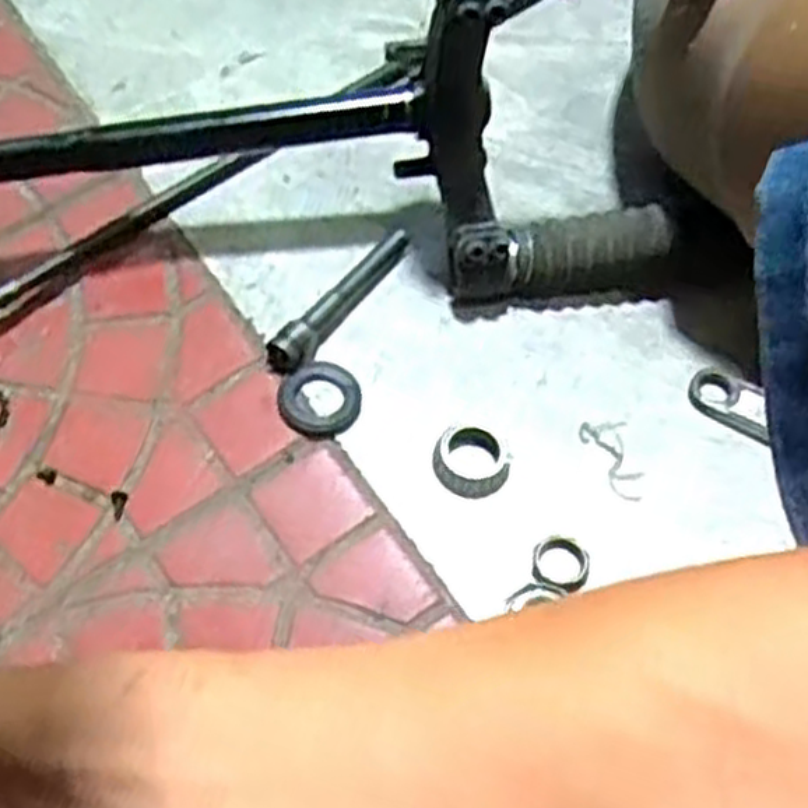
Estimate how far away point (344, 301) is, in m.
0.652
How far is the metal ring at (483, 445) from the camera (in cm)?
61.9
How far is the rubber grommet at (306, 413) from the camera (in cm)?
63.5
